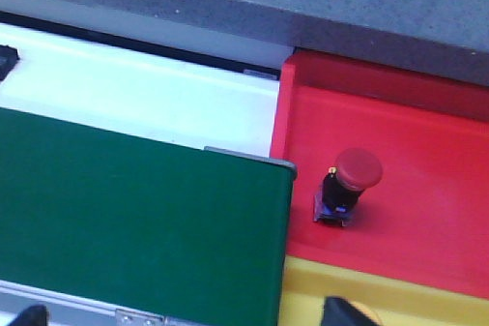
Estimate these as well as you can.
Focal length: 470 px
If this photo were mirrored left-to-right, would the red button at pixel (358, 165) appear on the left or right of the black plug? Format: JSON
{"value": "left"}
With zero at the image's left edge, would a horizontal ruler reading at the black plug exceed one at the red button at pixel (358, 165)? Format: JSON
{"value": "no"}
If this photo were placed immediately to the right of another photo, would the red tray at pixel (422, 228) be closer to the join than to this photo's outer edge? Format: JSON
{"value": "no"}
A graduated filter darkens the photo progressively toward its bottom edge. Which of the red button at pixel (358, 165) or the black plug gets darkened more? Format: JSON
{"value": "the red button"}
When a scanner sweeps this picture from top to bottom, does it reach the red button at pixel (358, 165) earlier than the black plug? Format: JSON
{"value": "no"}
